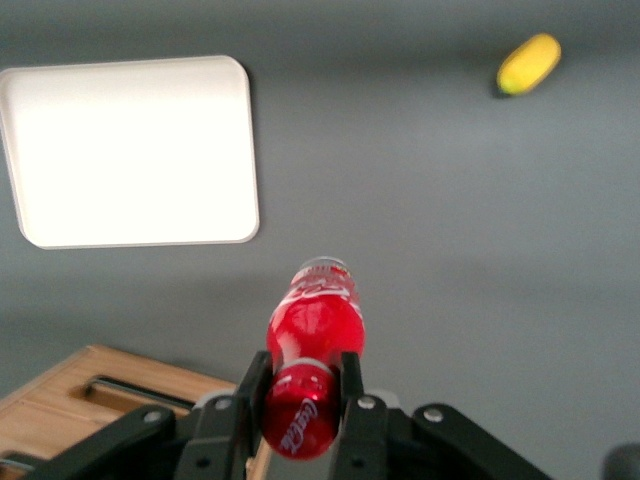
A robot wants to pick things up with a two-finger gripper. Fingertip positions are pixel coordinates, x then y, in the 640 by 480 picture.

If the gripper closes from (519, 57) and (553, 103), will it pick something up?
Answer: No

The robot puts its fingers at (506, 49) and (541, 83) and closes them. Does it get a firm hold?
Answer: Yes

